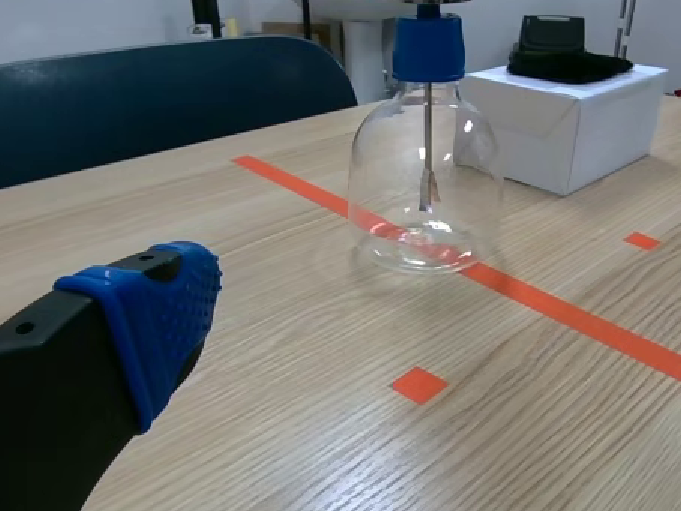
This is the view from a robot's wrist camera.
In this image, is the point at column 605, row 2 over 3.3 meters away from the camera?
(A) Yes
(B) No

B

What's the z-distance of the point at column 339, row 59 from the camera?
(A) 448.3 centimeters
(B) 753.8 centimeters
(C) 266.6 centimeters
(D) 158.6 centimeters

C

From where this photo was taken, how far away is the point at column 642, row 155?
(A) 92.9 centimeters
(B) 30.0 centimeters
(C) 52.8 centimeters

C

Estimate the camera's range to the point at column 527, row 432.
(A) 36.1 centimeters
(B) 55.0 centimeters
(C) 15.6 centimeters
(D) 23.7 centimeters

D

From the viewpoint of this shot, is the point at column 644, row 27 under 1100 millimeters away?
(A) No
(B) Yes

A

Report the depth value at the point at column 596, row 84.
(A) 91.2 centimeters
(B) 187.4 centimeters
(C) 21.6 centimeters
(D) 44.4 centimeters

D

